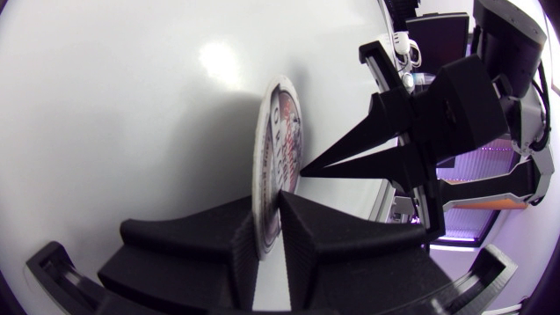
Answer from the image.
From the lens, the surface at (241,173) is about 0.12 m away.
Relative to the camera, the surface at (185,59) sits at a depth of 0.08 m.
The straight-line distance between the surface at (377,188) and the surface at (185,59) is 0.44 m.
